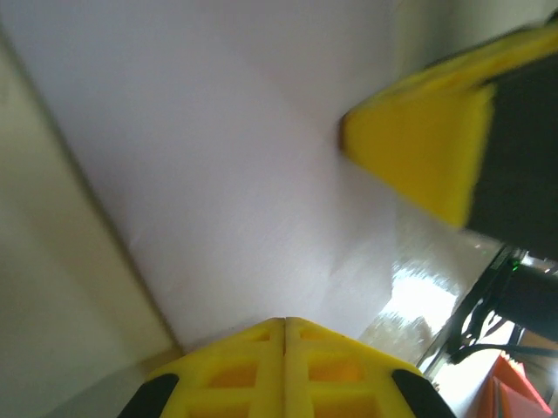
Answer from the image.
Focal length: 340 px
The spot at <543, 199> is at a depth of 8 centimetres.
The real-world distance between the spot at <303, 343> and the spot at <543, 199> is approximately 6 centimetres.
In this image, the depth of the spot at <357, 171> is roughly 12 centimetres.
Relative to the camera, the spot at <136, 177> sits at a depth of 6 centimetres.
